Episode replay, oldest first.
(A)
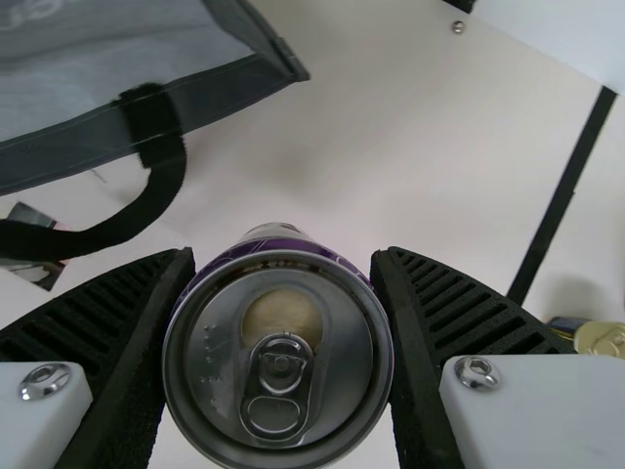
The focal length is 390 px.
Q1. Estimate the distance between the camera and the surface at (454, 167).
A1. 14.8 in

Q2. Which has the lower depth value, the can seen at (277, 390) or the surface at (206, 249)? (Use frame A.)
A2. the can seen at (277, 390)

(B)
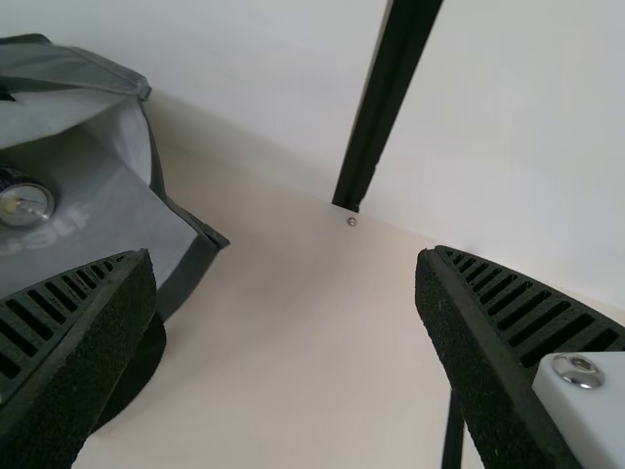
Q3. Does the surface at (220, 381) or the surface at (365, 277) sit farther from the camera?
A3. the surface at (365, 277)

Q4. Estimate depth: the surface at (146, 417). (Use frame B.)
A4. 13.7 in

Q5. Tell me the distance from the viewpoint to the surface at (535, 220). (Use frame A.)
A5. 14.9 in

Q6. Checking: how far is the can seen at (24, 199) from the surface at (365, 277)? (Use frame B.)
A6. 15.0 in

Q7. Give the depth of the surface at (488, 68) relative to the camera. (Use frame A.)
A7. 15.2 in

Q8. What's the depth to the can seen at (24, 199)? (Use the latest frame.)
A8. 15.3 in

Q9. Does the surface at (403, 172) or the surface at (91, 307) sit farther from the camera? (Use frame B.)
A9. the surface at (403, 172)

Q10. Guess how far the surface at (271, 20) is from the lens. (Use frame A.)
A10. 14.8 in

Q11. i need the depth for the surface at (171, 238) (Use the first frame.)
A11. 14.0 in

